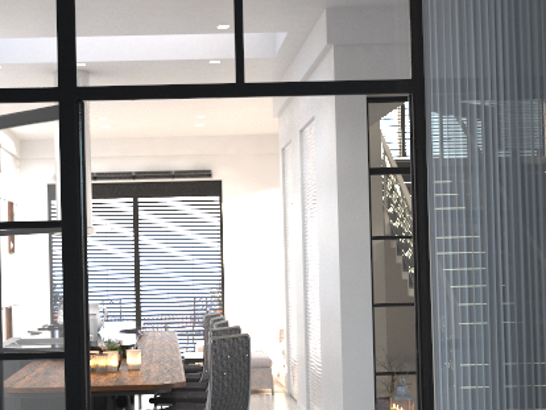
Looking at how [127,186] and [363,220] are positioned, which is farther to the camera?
[127,186]

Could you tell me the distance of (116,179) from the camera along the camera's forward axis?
1703cm

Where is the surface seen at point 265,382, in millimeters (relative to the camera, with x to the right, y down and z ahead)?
(-82, 1965, 12874)

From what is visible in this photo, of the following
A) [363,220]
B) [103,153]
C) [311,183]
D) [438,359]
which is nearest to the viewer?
[438,359]

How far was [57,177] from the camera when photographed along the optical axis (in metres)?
4.54

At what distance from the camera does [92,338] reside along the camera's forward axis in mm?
8498

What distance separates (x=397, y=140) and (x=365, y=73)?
4480 mm

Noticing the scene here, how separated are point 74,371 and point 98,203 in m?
12.8

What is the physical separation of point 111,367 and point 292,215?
5329mm

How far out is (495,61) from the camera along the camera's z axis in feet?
14.6

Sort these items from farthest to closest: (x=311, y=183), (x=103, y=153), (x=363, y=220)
(x=103, y=153) > (x=311, y=183) > (x=363, y=220)

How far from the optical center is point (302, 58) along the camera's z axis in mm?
4654

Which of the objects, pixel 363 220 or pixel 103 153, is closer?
pixel 363 220

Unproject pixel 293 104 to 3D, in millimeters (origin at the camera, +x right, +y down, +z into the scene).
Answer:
(196, -989, 11659)

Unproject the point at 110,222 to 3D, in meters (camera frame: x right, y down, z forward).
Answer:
(-2.44, 0.26, 17.37)

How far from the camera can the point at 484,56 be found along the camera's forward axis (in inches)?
175

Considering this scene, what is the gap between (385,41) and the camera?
4.69m

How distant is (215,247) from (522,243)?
13008 millimetres

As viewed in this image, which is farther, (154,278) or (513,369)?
(154,278)

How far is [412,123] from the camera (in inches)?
184

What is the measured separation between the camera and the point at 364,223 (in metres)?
8.86

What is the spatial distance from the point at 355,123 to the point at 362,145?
0.18 m

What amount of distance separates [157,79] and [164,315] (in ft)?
42.0
